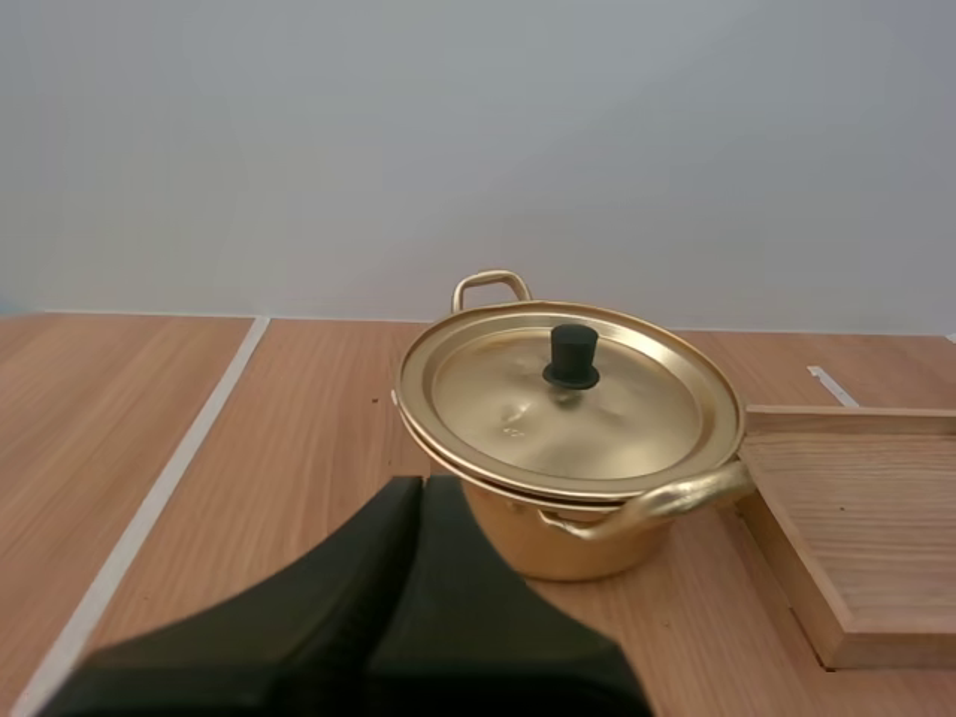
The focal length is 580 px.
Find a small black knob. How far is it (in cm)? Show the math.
Position in the image: (569, 354)
Opposite edges: (571, 323), (571, 389)
Size in pixels = 389 - 323 = 66 px
True size ~ 3.2 cm
Depth = focal length * true size / size in pixels = 580 * 3.2 / 66 = 28.1 cm
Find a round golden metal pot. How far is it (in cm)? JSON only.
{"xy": [575, 545], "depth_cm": 24.5}
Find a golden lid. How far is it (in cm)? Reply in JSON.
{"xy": [657, 413], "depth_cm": 27.3}
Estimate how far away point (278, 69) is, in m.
0.388
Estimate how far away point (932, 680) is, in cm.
24.0
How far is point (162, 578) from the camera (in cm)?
26.1
